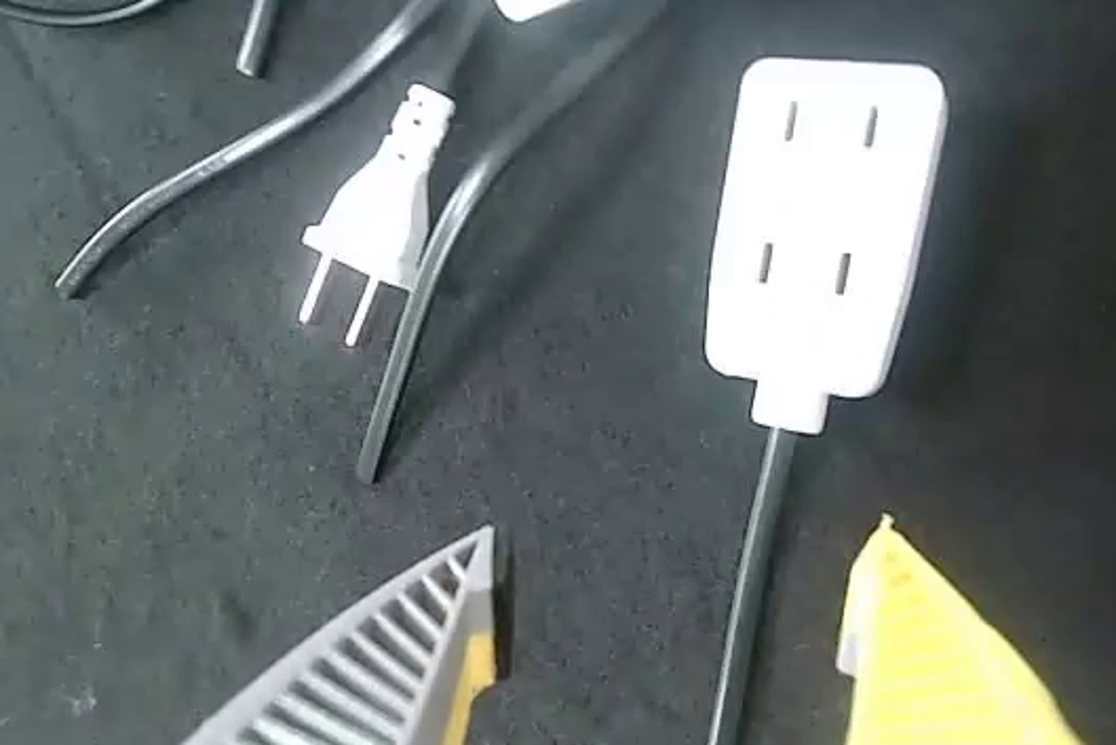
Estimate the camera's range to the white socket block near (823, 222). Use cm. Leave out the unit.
15.0
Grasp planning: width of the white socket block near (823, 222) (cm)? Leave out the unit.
3.1
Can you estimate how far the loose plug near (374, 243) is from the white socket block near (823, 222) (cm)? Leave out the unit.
8.6
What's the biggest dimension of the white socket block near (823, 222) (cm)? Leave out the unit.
5.8
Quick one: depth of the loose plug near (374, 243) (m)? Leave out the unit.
0.189
